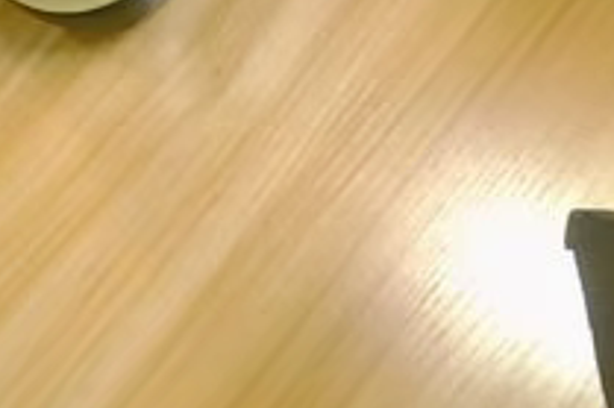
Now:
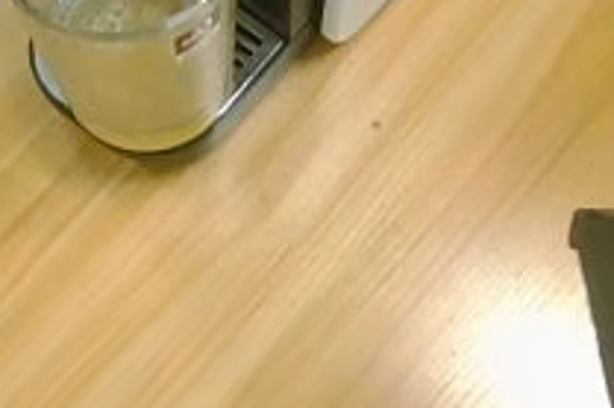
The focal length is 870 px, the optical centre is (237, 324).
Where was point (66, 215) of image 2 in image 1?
out of view
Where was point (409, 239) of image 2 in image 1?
[389, 115]
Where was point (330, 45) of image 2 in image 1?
out of view
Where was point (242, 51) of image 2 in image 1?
out of view
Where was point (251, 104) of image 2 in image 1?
out of view
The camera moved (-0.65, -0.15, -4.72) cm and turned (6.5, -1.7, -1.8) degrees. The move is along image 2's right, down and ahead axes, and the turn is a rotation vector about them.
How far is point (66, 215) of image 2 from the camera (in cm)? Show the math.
Match in image 1: out of view, so can't triangulate
Estimated depth ≈ 34.7 cm
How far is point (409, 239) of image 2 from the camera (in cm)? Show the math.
Match in image 1: (389, 115)
Lens distortion: small
Corrected for the turn = (389, 115) rotated by (-6.5, 1.7, 1.8) degrees = (417, 221)
Shift in y = 221 − 239 = -18 px
Pixels from centre = 221 − 324 = -103 px
Depth = (focal length × move down − pixels from centre × move ahead) ÷ shift = (870 × (-0.15) − (-103) × (-4.72)) ÷ (-18) = (-130.5 − 486.16) ÷ (-18) = -616.66 ÷ (-18) = 34.3 cm
